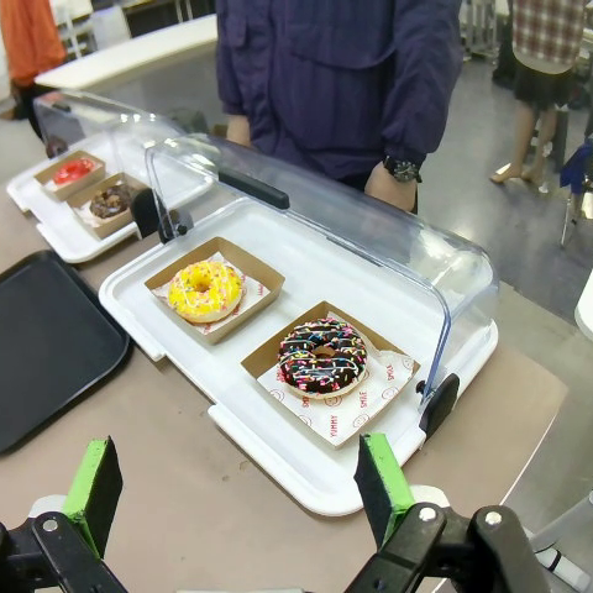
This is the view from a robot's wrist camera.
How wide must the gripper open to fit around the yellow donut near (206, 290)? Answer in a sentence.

The yellow donut near (206, 290) has a width of 92 millimeters.

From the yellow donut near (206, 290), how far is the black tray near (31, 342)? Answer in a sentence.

From the yellow donut near (206, 290) to the black tray near (31, 342) it is 269 millimeters.

